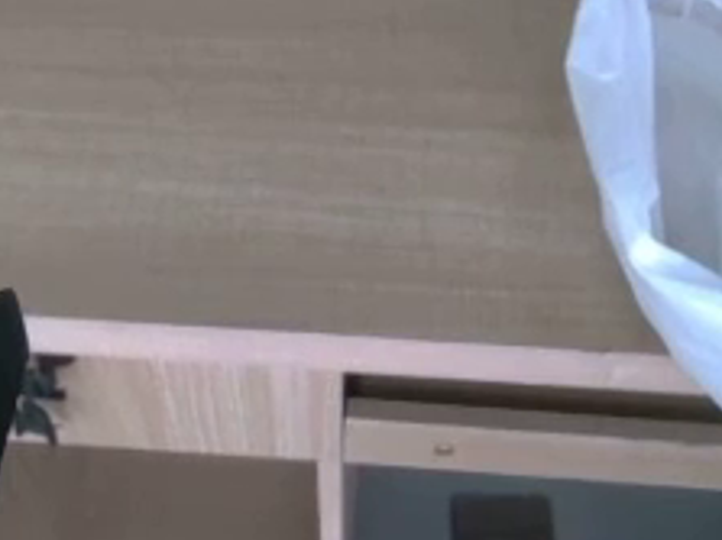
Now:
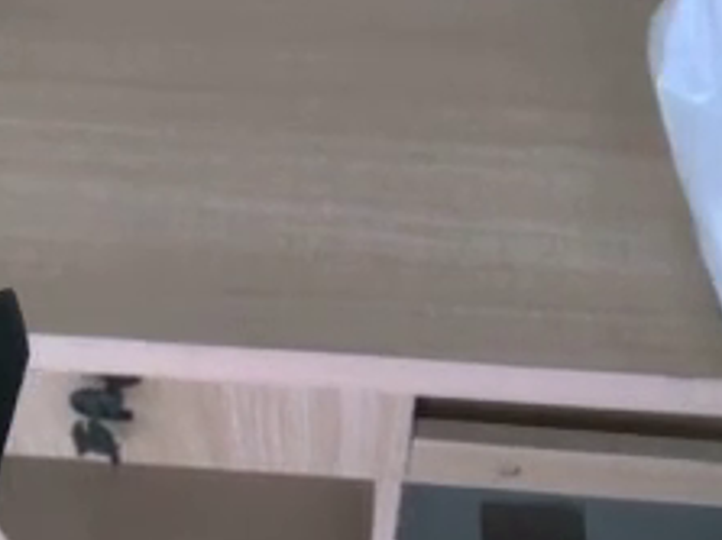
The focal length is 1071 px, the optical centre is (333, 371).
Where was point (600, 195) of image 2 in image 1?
[524, 176]
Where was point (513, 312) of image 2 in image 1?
[433, 289]
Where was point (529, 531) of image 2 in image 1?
[497, 522]
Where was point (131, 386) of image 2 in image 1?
[64, 365]
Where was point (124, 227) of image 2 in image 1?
[56, 210]
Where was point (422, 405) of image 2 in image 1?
[353, 383]
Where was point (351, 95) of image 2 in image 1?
[284, 81]
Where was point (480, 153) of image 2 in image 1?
[408, 136]
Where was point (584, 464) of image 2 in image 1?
[516, 442]
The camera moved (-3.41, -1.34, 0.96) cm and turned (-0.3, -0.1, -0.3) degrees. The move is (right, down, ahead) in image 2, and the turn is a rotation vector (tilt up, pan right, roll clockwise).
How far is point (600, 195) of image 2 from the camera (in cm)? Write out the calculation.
In image 1: (524, 176)
Lens distortion: small
Without the rotation = (524, 176) rotated by (0.3, 0.1, 0.3) degrees = (527, 171)
Shift in x = 527 - 600 = -73 px
Pixels from centre = 527 - 333 = 194 px
Depth = (focal length × move right - pixels from centre × move ahead) / shift = (1071 × (-3.41) - 194 × 0.96) / (-73) = (-3652.11 - 186.24) / (-73) = -3838.35 / (-73) = 52.6 cm
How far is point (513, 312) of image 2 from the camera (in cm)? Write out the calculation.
In image 1: (433, 289)
Lens distortion: small
Without the rotation = (433, 289) rotated by (0.3, 0.1, 0.3) degrees = (435, 284)
Shift in x = 435 - 513 = -78 px
Pixels from centre = 435 - 333 = 102 px
Depth = (focal length × move right - pixels from centre × move ahead) / shift = (1071 × (-3.41) - 102 × 0.96) / (-78) = (-3652.11 - 97.92) / (-78) = -3750.03 / (-78) = 48.1 cm
